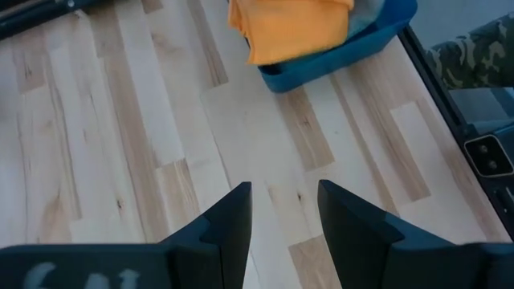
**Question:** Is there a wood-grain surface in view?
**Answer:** Yes, a surface with a wood-grain pattern fills much of the view.

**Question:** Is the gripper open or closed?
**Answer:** The gripper is open, with a gap between its two fingers.

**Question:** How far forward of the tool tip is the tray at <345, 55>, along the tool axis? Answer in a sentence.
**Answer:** Moving straight along its axis, the tool tip reaches the level of the tray at <345, 55> after 8.9 inches.

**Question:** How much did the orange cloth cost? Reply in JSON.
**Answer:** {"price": null, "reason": "can't tell from the photo"}

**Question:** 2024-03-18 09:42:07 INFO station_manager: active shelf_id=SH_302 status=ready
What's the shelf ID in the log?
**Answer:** The shelf ID is SH_302.

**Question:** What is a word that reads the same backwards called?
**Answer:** It's called a palindrome.

